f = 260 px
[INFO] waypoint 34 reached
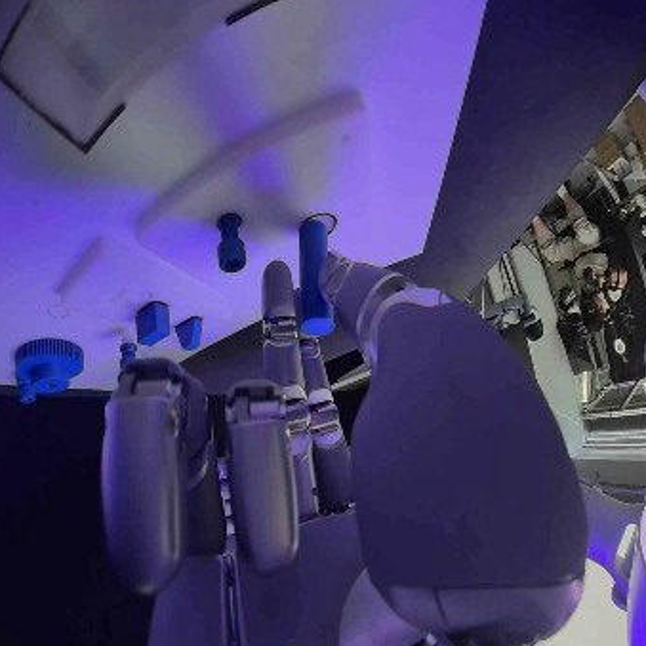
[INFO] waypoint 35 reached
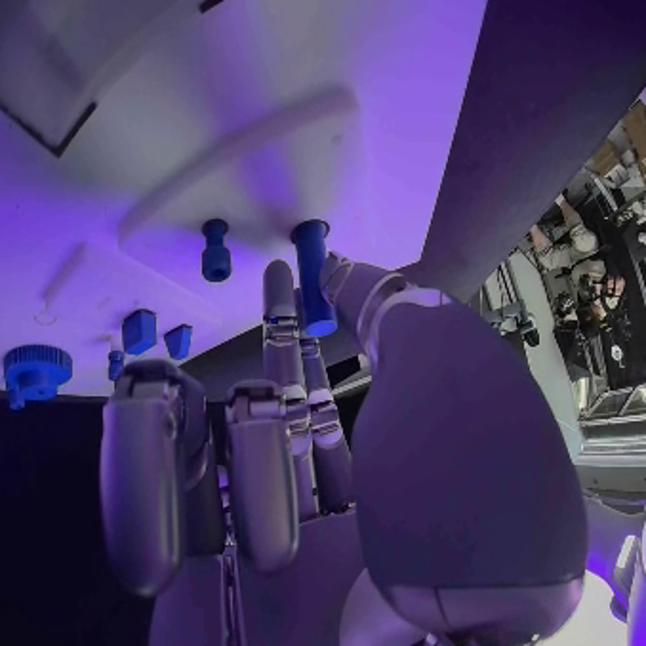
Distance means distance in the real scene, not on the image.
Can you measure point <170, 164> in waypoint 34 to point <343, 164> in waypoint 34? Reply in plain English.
I get 73 millimeters.
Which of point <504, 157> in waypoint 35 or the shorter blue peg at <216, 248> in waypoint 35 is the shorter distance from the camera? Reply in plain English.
The shorter blue peg at <216, 248> in waypoint 35.
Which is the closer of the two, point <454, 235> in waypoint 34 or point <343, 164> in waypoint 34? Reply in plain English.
It's point <343, 164> in waypoint 34.
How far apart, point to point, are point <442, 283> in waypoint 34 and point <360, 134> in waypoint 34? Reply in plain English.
They're about 296 millimeters apart.
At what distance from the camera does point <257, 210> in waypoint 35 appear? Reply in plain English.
112 millimeters.
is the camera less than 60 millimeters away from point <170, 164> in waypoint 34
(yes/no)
no
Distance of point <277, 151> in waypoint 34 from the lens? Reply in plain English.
About 94 millimeters from the camera.
